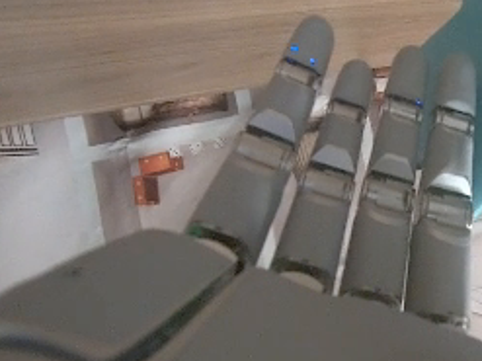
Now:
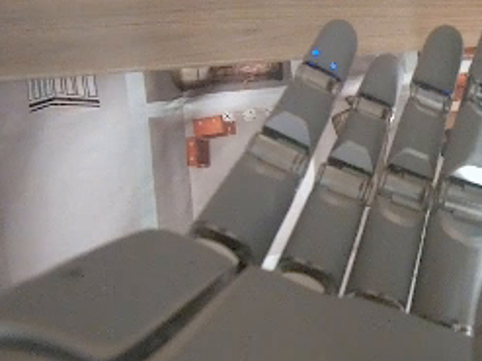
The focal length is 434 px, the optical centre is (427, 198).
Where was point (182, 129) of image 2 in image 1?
[127, 169]
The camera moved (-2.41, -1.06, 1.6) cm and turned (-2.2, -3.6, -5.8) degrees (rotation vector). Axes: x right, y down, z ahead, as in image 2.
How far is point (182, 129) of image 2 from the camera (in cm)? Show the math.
In image 1: (127, 169)
Lens distortion: small, but non-square pixels can throw off triangulation
Estimated depth ~ 52.7 cm
